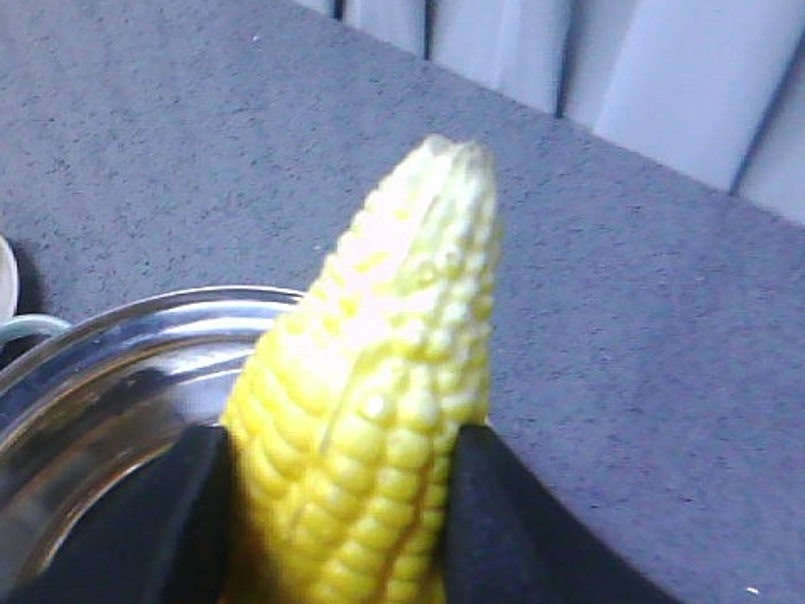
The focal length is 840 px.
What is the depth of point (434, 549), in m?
0.115
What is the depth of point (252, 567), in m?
0.116
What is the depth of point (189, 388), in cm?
37.5
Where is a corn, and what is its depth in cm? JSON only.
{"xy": [351, 399], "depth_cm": 11.0}
